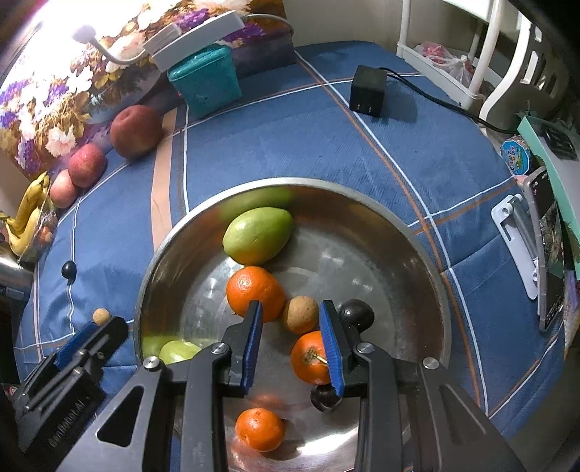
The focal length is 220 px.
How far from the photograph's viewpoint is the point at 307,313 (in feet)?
0.459

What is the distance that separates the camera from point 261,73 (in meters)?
0.269

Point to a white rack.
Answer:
[507,54]

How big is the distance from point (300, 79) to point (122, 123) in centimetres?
25.1

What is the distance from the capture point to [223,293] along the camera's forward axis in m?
0.175

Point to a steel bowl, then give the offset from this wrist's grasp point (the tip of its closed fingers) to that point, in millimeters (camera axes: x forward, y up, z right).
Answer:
[375, 254], offset (29, 33, 63)

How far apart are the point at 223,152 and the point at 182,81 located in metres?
0.115

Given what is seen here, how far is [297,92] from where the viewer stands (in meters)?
0.238

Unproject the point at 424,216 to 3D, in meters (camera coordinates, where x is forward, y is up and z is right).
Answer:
(0.166, 0.028, 0.117)

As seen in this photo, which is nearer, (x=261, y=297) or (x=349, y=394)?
(x=349, y=394)

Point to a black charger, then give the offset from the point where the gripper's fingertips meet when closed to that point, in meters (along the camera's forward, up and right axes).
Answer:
(368, 91), offset (0.052, 0.204, 0.084)

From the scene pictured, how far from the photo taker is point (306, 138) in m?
0.207

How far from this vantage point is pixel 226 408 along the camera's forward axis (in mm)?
144

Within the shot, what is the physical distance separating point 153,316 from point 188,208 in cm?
10.5

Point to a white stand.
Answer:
(529, 276)

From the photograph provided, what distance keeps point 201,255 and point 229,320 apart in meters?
0.059

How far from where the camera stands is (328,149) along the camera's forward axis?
199mm

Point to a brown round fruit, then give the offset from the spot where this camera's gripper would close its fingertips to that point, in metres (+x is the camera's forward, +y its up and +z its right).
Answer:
(300, 314), offset (0.010, -0.005, 0.006)

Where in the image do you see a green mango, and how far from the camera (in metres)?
(257,235), 0.150 metres

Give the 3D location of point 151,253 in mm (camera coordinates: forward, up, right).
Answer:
(190, -4, -136)

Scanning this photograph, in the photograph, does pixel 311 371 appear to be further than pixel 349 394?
Yes

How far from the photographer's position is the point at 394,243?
143 mm

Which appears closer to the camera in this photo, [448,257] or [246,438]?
[246,438]
